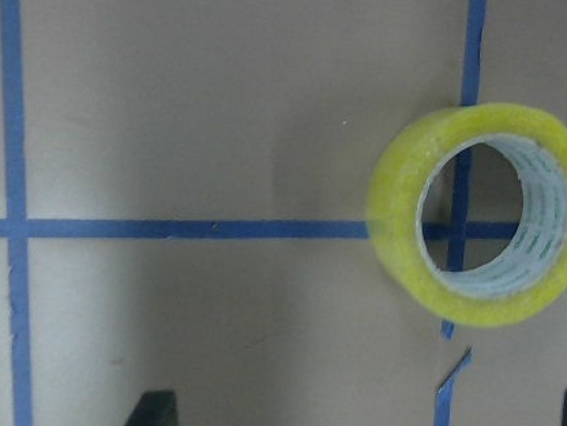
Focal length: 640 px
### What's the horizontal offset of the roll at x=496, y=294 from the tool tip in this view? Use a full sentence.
The arm's lateral step to align the jaws with the roll at x=496, y=294 is 7.4 centimetres right.

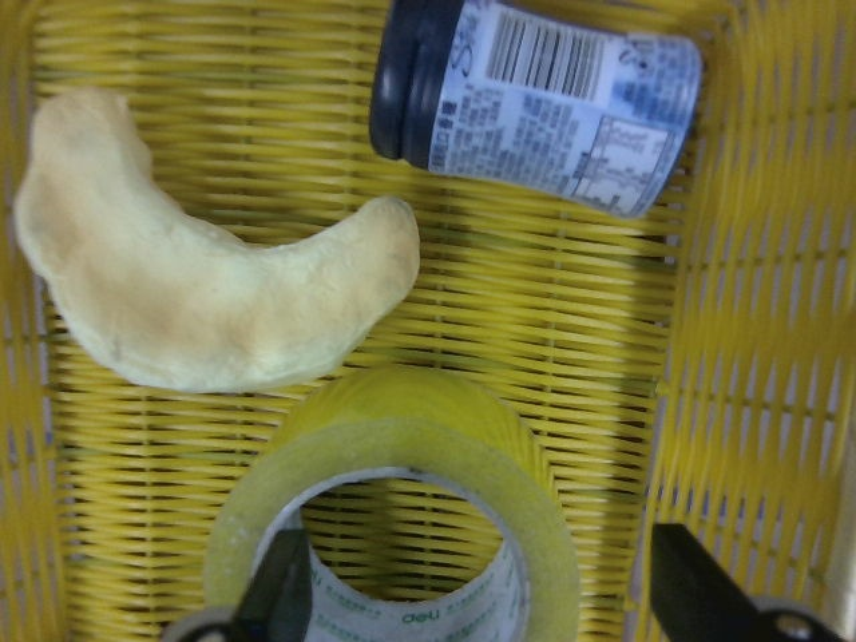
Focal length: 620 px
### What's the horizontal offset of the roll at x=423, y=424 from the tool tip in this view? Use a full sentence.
The arm's lateral step to align the jaws with the roll at x=423, y=424 is 1.4 centimetres left.

